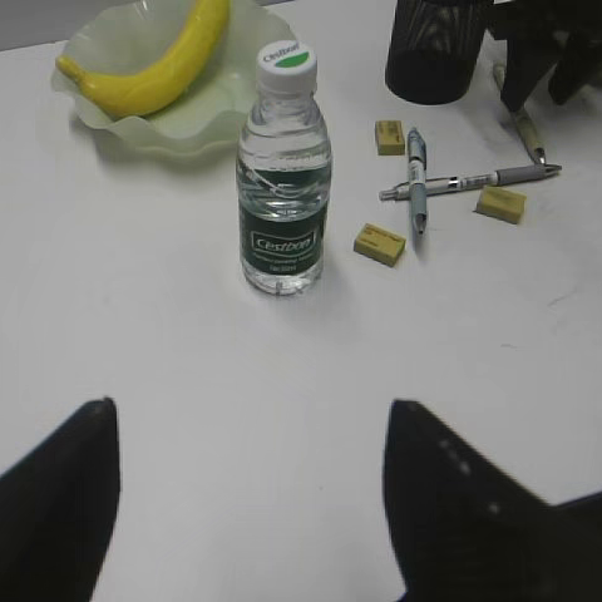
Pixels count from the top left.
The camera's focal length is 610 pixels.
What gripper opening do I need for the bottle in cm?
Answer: 5.4 centimetres.
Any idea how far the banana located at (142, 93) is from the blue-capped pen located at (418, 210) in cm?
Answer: 26.3 centimetres.
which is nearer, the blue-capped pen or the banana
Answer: The blue-capped pen.
